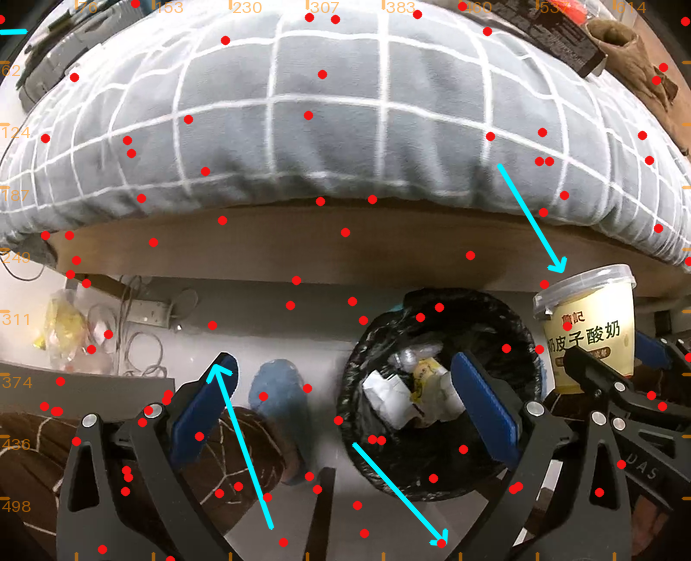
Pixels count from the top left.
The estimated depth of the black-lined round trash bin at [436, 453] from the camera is 0.321 m.
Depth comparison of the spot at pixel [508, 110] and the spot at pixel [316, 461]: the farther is the spot at pixel [316, 461].
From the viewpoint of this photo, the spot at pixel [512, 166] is 0.095 m away.
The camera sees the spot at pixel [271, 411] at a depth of 0.456 m.
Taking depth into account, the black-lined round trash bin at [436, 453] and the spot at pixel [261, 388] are 0.345 m apart.
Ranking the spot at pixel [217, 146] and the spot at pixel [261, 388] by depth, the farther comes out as the spot at pixel [261, 388].
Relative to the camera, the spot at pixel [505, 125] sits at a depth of 0.086 m.
